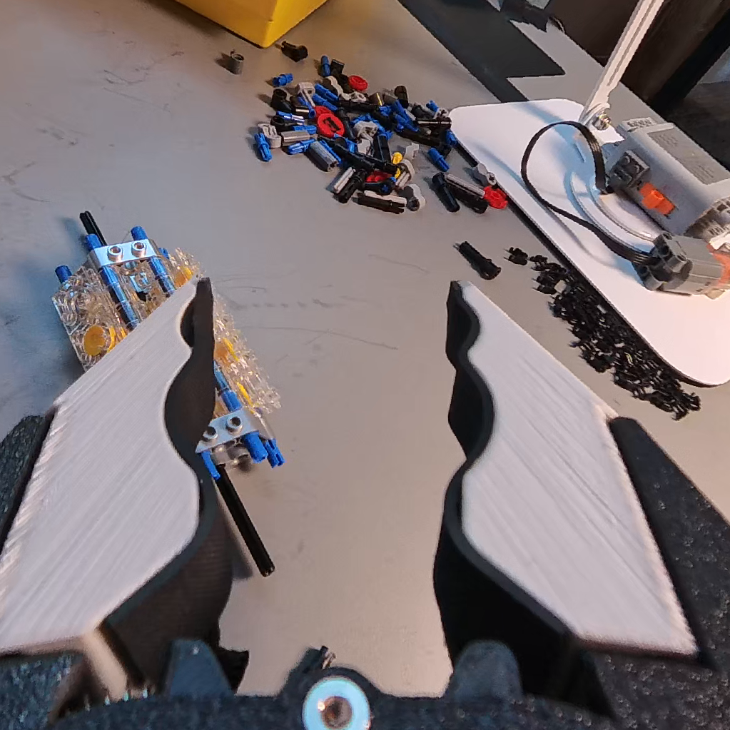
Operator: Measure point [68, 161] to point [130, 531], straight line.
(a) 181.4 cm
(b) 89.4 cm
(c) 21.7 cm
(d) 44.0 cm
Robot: c
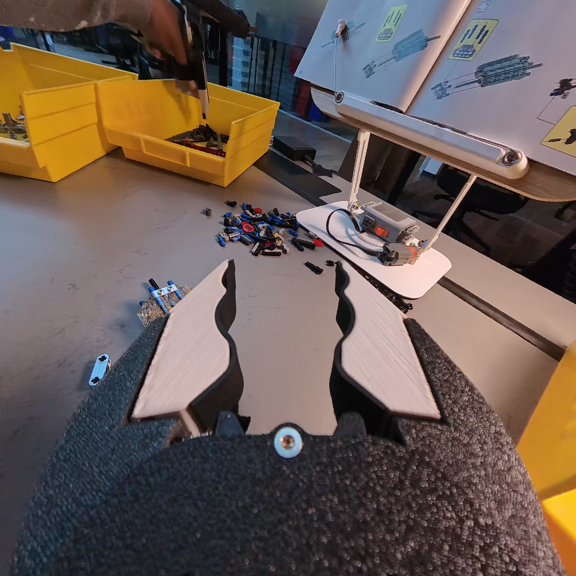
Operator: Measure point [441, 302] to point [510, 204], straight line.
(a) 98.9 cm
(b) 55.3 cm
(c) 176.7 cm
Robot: c
